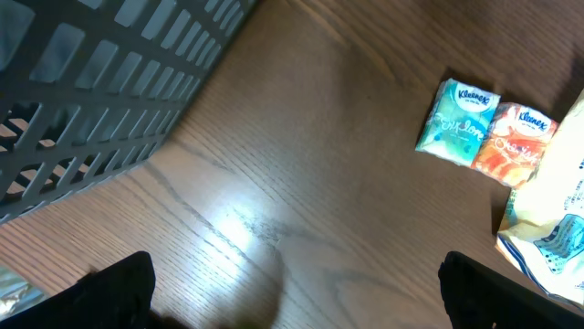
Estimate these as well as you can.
alignment move for the teal tissue pack? Use a full sentence.
Move 16.5 cm right and 0.0 cm up to align with the teal tissue pack.

Where's the grey basket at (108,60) relative to the claw, left or right? Tell me briefly.
The grey basket? left.

how far ahead along the gripper direction is the teal tissue pack
Tell me briefly.
Around 20.8 cm to go.

What distance separates the grey basket from the camera? Tell me briefly.
It's about 15.2 cm away.

How much up-down offset separates the grey basket from the TCP's approach line in the tool frame? Tell me briefly.
Approximately 5.4 cm up.

